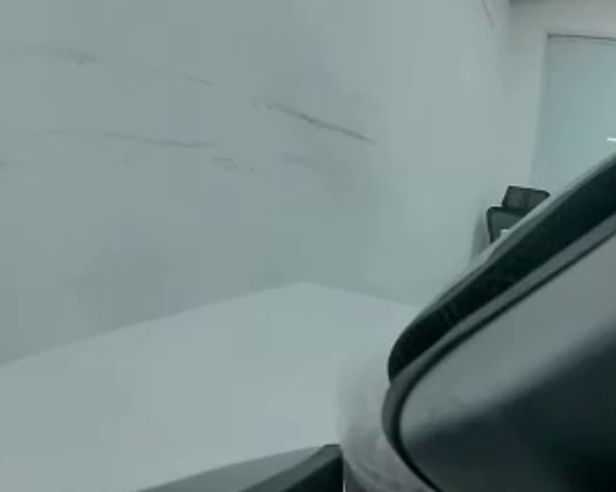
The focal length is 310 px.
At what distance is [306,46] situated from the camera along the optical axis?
0.67 metres

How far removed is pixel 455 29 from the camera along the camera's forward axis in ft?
3.86

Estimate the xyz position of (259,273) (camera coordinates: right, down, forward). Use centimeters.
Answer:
(-10.0, 5.6, 67.2)

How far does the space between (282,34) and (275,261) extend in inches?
18.46

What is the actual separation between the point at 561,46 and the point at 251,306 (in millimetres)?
2585

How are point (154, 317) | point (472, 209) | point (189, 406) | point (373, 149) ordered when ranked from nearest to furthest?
point (189, 406) → point (154, 317) → point (373, 149) → point (472, 209)

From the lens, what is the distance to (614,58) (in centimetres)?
132.1

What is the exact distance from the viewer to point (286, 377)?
230 millimetres

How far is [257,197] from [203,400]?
0.49m

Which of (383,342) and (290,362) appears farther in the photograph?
(383,342)

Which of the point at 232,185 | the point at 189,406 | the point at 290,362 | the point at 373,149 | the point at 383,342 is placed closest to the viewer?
the point at 189,406

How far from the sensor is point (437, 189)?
49.39 inches

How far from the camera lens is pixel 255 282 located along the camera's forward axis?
66.9 centimetres

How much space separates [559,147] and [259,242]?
2116 millimetres

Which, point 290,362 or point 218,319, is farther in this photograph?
point 218,319

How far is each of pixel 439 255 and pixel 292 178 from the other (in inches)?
36.45

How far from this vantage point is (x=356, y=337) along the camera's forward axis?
0.29 m

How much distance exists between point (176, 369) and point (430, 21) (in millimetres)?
1323

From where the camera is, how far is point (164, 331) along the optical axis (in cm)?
30.8

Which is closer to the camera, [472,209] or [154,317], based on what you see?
[154,317]

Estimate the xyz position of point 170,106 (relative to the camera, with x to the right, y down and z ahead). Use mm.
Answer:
(-225, -218, 509)

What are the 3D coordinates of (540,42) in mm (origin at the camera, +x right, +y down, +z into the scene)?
(1469, -1549, 1648)

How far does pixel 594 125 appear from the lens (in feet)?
4.83
